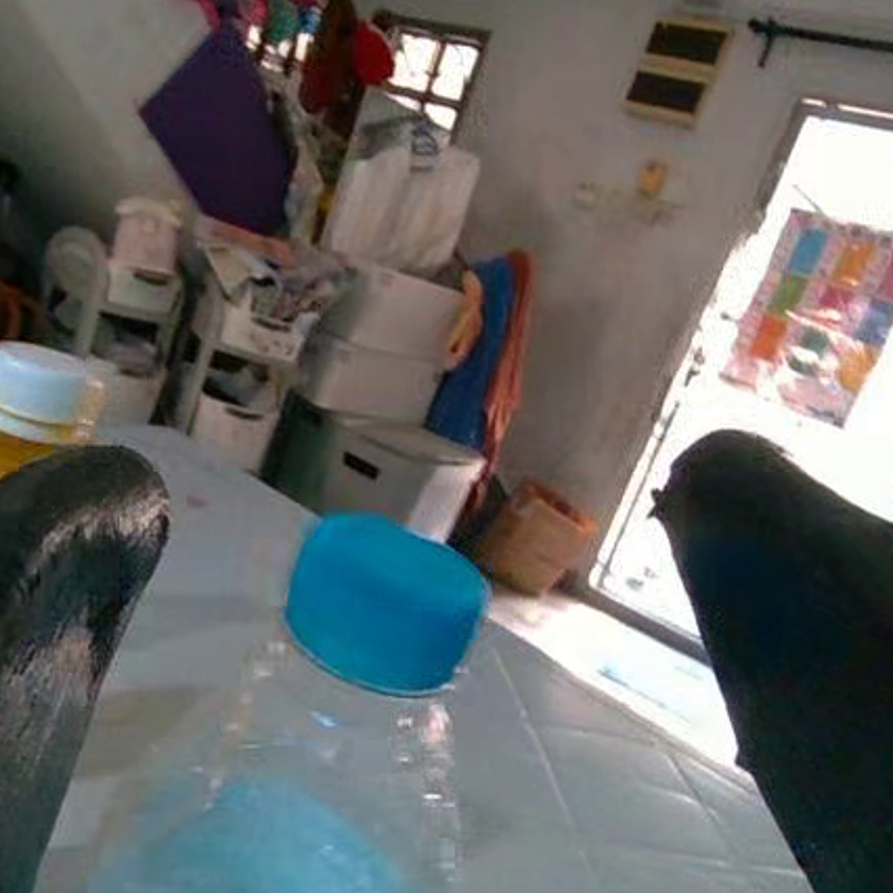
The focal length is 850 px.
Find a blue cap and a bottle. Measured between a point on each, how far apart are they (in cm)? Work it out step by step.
Blue cap: at (384, 611), depth ≈ 12.1 cm
Bottle: at (296, 824), depth ≈ 12.3 cm
Offset in the image plane ≈ 3.4 cm
Depth offset = 12.3 - 12.1 = 0.2 cm
Straight-line distance = sqrt(offset in the image plane^2 + depth offset^2) = sqrt(3.4^2 + 0.2^2) = 3.4 cm
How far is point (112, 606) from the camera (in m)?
0.087
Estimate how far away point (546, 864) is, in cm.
41.6
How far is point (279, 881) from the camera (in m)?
0.123
